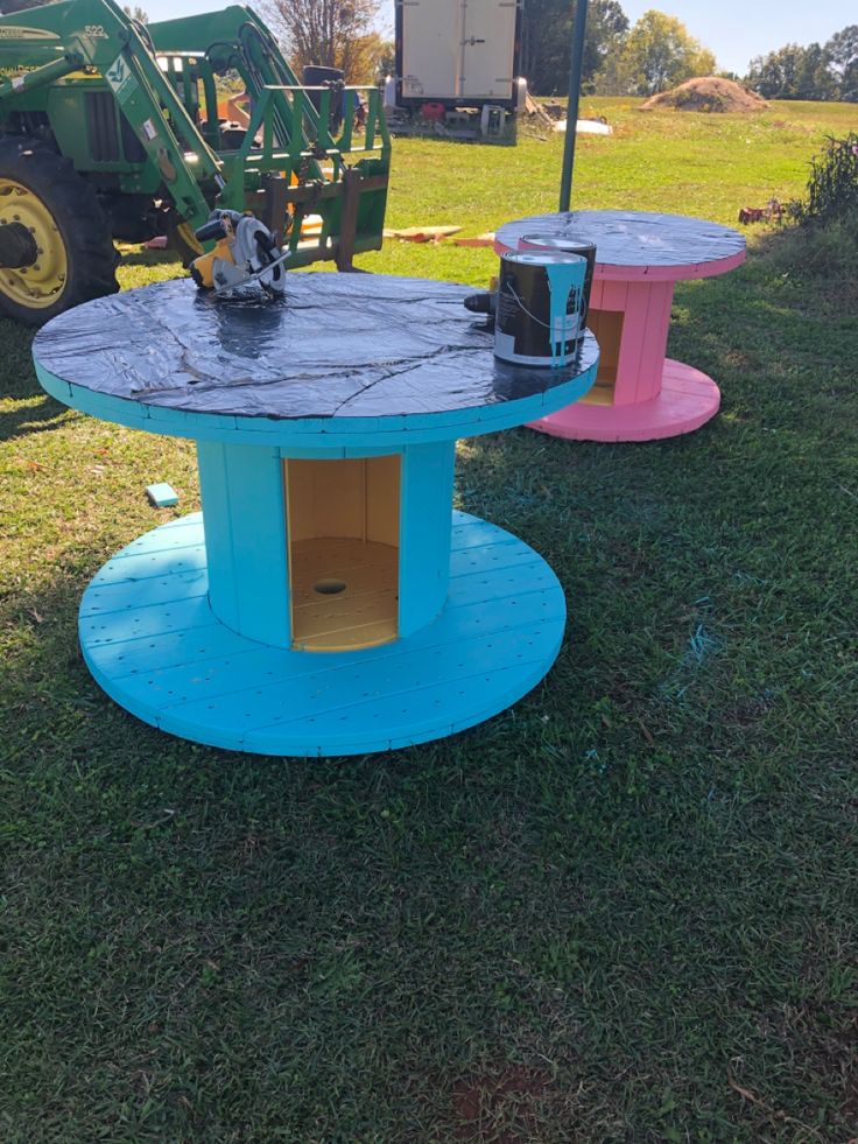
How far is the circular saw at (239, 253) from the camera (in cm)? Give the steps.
Edge pixels: (189, 268), (285, 268)
Physical size ≈ 30.0 cm
Size in pixels = 285 − 189 = 96 px
Focal length ≈ 910 px
Distance = focal length × physical size ÷ size in pixels = 910 × 30.0 ÷ 96 = 284.4 cm
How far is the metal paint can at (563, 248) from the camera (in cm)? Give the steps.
Edge pixels: (519, 240), (585, 324)
Physical size ≈ 28.1 cm
Size in pixels = √((585 − 519)² + (324 − 240)²) = 107 px
Distance = focal length × physical size ÷ size in pixels = 910 × 28.1 ÷ 107 = 239.0 cm
